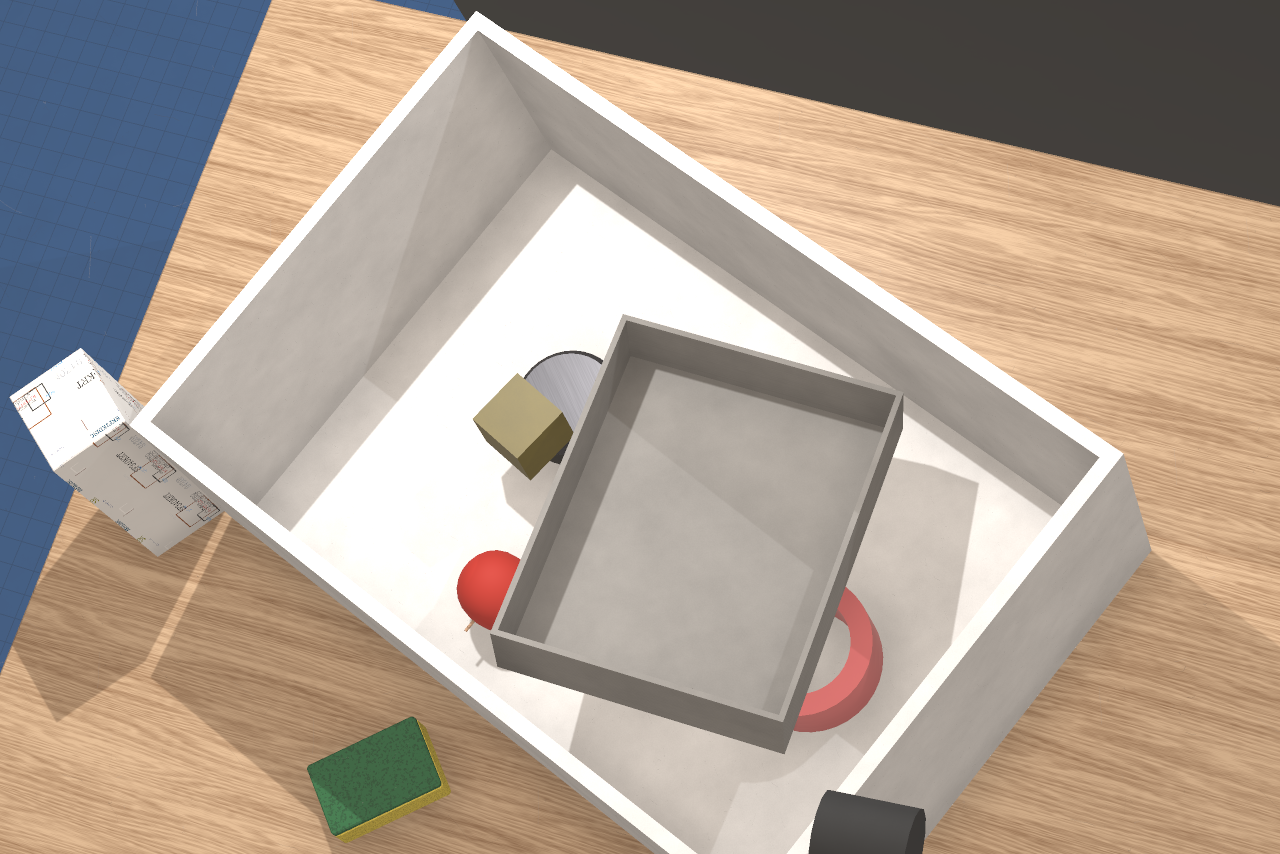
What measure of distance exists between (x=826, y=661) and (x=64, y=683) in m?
0.607

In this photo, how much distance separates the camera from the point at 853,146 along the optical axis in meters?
2.606

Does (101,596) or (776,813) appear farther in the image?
(101,596)

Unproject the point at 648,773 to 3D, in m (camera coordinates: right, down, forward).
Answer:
(0.006, 0.258, 2.470)

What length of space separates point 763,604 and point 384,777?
1.053 feet

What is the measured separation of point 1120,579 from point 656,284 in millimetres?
443

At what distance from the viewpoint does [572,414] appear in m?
2.543

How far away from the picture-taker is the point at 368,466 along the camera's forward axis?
102.62 inches

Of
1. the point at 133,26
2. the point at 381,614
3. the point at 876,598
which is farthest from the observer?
the point at 133,26

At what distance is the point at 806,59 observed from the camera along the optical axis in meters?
2.990

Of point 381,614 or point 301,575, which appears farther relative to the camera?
point 301,575

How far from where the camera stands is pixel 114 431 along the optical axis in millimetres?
2433

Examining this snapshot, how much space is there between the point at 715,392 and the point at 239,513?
37.1cm

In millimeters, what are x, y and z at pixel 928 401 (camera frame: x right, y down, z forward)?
(215, -19, 2480)

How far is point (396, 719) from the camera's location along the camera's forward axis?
2.534 m

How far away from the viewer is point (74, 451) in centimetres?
243.1

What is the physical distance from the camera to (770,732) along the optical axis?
232.6 centimetres
